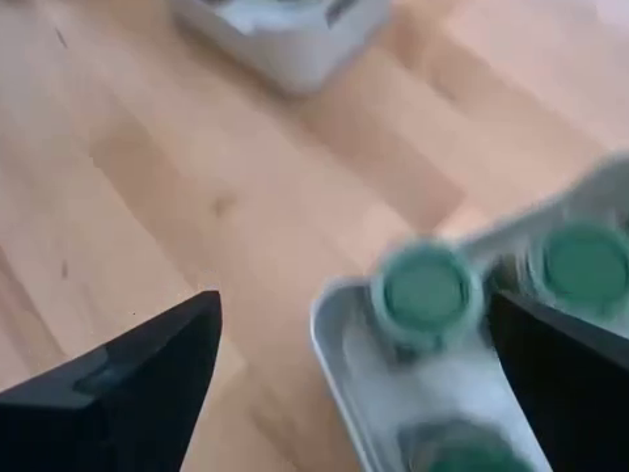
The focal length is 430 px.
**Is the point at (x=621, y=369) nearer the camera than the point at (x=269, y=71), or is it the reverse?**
The point at (x=621, y=369).

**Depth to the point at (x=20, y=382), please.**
29.8 cm.

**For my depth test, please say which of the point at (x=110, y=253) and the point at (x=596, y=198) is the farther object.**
The point at (x=110, y=253).

